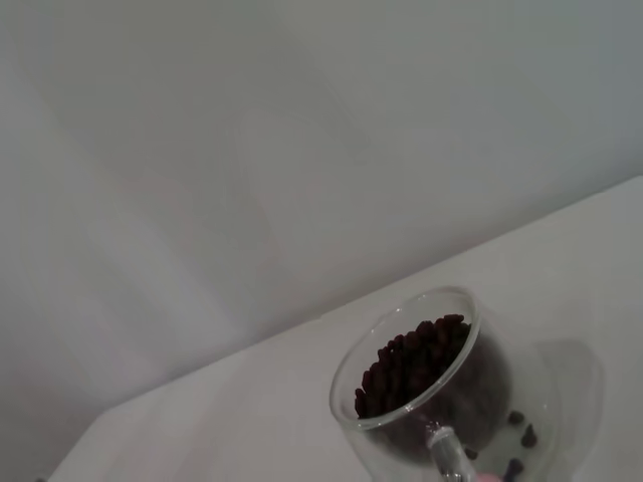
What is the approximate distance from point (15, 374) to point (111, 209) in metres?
0.43

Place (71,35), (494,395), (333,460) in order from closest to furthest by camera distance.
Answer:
1. (494,395)
2. (333,460)
3. (71,35)

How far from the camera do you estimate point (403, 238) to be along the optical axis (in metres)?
0.56

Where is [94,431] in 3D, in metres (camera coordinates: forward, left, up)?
(0.893, 0.340, -0.275)

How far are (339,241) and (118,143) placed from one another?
231 millimetres

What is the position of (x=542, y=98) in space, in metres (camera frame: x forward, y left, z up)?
(0.442, -0.154, 0.104)

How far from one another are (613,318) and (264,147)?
12.65 inches

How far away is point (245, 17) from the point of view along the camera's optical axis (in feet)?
1.54

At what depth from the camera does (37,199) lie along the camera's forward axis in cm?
66.1

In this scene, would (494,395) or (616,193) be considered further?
(616,193)

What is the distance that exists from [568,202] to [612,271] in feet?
0.43

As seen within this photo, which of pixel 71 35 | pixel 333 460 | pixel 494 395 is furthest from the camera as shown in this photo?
pixel 71 35

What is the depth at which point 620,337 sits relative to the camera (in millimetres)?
317

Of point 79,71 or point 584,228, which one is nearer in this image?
point 584,228

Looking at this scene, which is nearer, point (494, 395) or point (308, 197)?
point (494, 395)

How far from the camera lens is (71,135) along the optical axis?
0.59 meters

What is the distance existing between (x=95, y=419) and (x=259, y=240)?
20.61 inches

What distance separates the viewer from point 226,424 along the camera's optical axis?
58.0 centimetres

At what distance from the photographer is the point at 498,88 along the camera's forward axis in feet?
1.47

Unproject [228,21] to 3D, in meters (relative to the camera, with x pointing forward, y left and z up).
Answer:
(0.475, 0.077, 0.171)

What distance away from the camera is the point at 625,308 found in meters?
0.33

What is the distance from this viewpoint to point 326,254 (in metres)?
0.60

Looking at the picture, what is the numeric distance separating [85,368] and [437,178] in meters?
0.60
